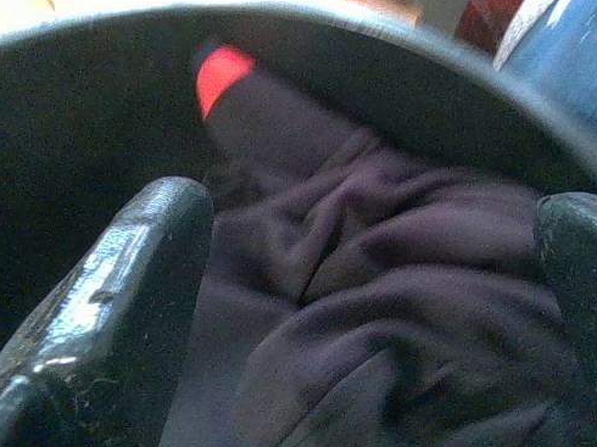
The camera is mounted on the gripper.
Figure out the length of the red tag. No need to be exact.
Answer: Approximately 3 centimeters
